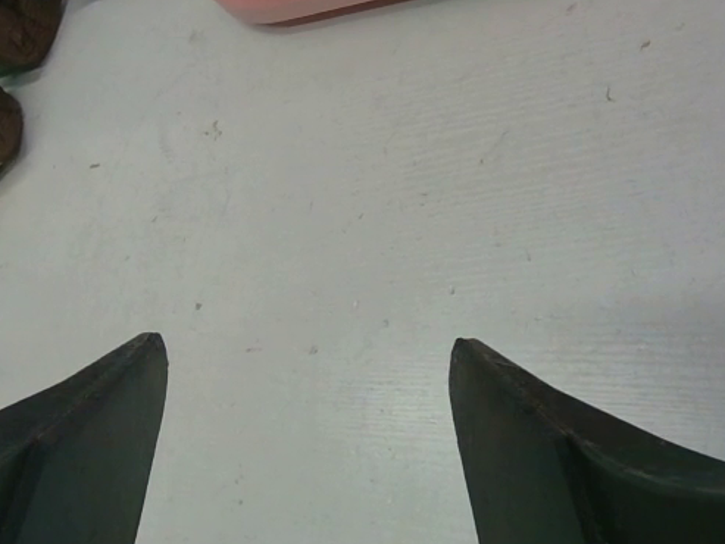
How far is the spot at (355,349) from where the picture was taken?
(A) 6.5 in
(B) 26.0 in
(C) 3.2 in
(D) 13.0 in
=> D
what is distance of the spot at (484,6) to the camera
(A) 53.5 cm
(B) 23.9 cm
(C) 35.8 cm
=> C
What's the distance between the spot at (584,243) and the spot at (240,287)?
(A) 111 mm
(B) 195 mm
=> B
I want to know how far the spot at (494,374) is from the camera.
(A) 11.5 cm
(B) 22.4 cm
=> A
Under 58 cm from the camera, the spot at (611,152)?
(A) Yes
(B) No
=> A
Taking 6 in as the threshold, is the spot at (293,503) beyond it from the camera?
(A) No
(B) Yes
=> B
